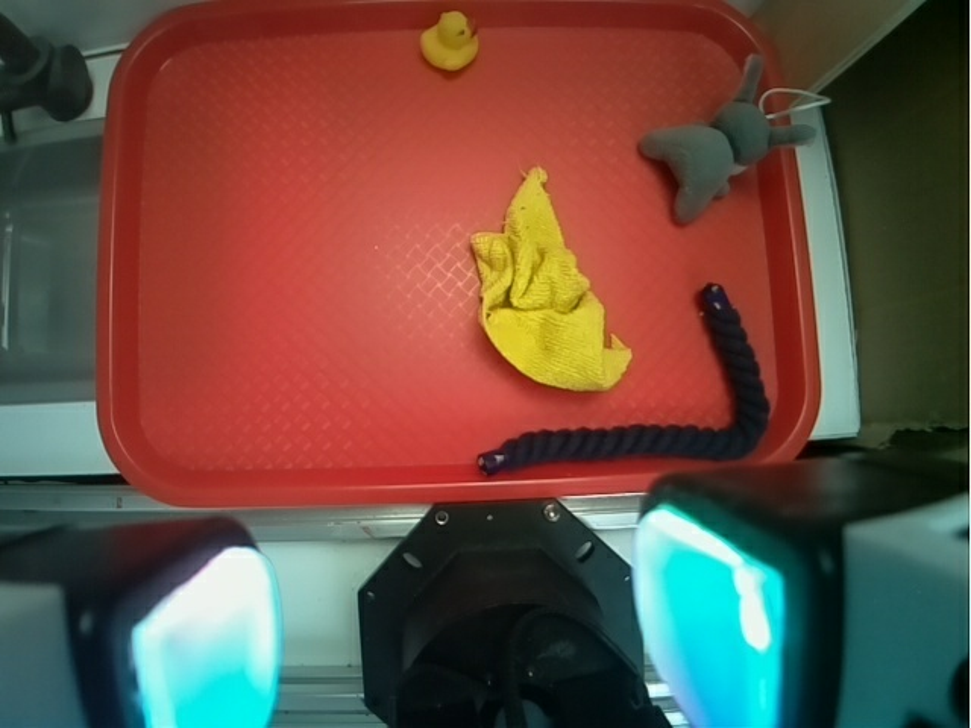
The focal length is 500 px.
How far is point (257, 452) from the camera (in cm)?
27.9
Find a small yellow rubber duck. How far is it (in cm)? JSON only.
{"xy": [448, 41], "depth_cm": 28.6}
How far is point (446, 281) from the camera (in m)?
0.288
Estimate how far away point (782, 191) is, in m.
0.286
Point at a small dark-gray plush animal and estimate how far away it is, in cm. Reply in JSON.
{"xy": [704, 152], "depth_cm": 27.2}
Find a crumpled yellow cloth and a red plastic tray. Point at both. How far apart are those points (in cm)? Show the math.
Crumpled yellow cloth: at (545, 302), depth ~ 26.3 cm
Red plastic tray: at (302, 457), depth ~ 27.9 cm
Offset across the image ~ 15.8 cm
Depth offset = 27.9 - 26.3 = 1.6 cm
Straight-line distance = sqrt(offset across the image**2 + depth offset**2) = sqrt(15.8**2 + 1.6**2) = 15.9 cm
